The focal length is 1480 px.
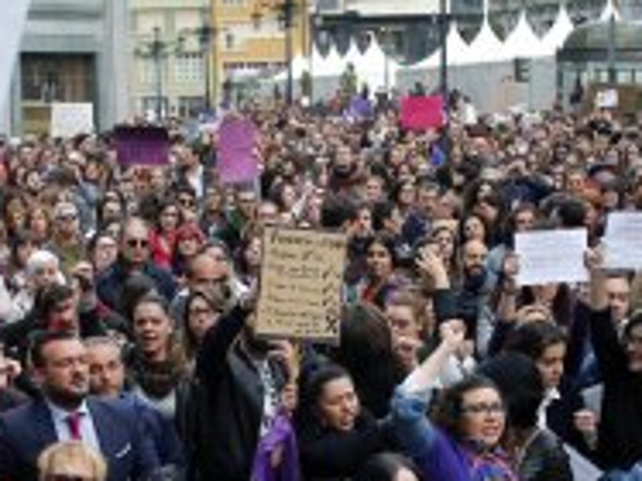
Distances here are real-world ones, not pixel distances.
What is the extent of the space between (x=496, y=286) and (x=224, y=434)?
452cm

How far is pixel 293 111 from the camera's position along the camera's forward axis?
152 feet

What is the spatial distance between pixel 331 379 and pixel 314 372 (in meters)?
0.11

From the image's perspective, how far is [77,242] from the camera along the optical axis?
43.1 ft

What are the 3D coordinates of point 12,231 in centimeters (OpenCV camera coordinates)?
(-324, -9, 1537)

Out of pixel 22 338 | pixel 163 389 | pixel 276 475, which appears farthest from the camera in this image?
pixel 22 338

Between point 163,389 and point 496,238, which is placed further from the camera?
point 496,238

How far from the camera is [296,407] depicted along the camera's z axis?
21.2 ft

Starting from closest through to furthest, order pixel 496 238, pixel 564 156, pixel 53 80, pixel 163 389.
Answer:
pixel 163 389 → pixel 496 238 → pixel 564 156 → pixel 53 80

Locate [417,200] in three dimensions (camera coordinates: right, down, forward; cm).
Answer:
(101, -41, 1591)

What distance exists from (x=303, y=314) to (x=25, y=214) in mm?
9337

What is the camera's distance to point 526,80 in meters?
46.0

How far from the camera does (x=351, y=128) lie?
34.6m

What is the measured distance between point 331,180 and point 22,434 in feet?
45.7

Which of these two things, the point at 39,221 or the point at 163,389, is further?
the point at 39,221

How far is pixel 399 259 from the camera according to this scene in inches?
464

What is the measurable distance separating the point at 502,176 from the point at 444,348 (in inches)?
482

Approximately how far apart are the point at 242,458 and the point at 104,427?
69 centimetres

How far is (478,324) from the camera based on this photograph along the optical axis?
33.9 feet

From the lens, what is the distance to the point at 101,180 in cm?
2251

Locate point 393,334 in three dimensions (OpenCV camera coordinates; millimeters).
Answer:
(369, 492, 7676)

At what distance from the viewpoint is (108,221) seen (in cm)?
1475

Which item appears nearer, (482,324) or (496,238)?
(482,324)
